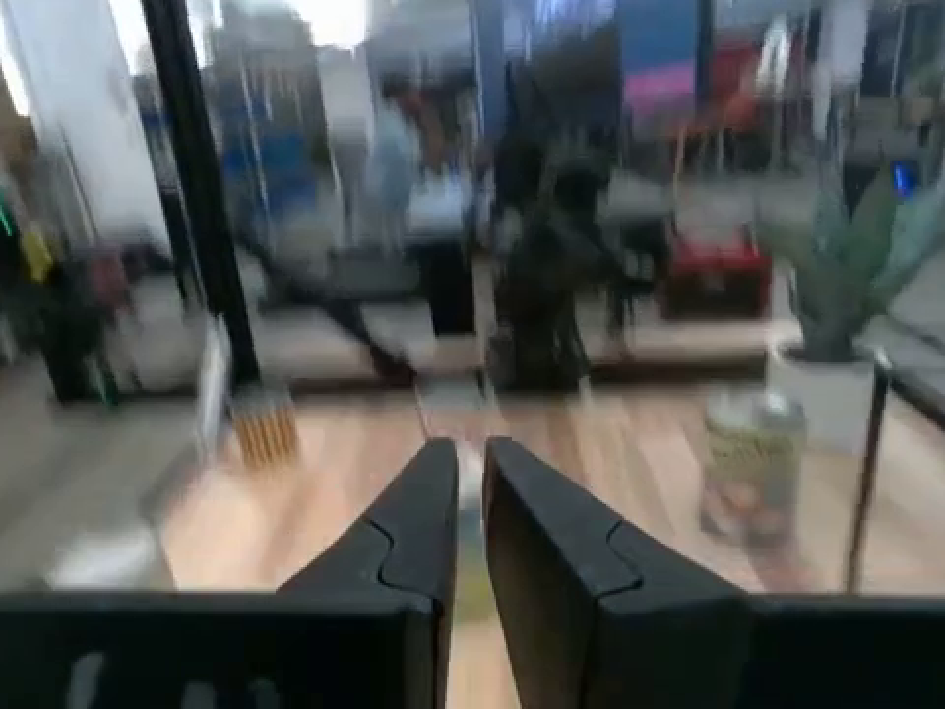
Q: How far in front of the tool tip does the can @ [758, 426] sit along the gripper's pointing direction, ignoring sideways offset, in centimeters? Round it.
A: About 30cm.
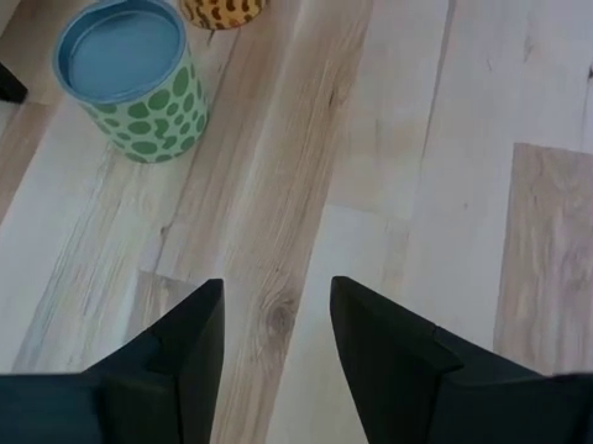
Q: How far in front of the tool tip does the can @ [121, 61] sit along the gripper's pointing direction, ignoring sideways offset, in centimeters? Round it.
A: About 11cm.
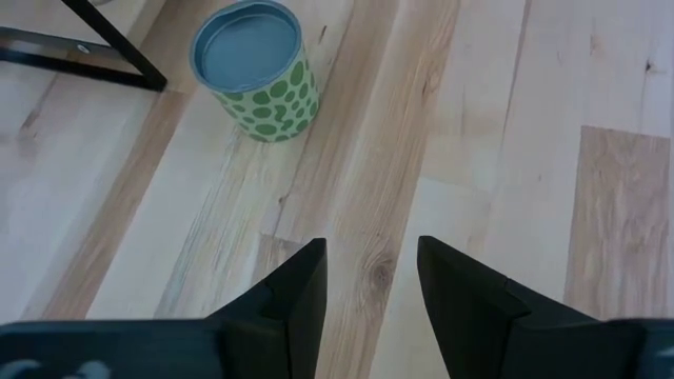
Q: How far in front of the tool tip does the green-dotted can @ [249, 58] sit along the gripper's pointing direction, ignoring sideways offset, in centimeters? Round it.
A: About 11cm.
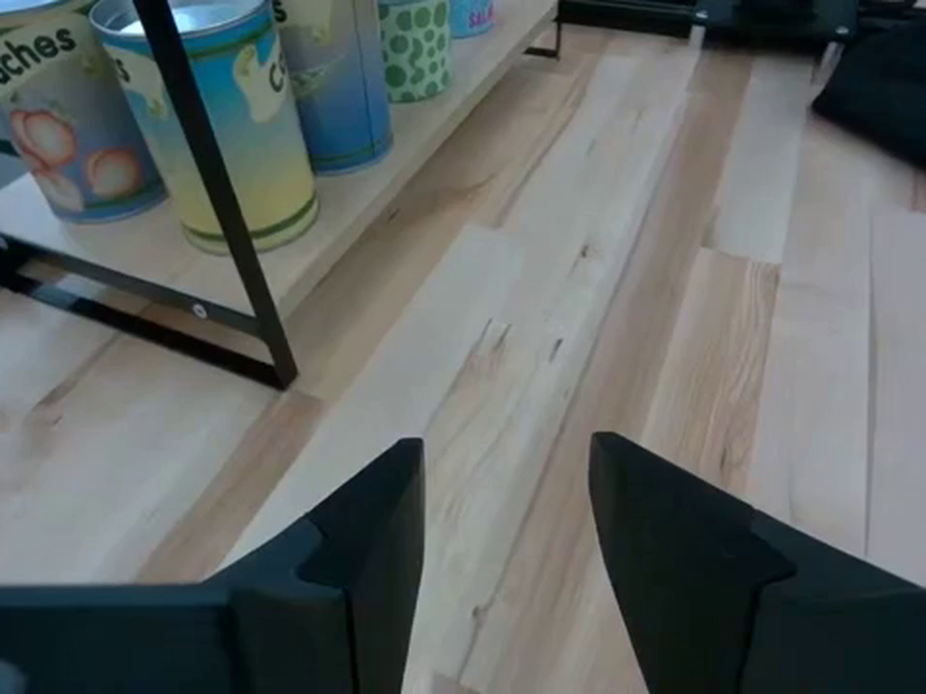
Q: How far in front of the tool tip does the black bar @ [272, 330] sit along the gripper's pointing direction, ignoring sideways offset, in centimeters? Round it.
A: About 16cm.
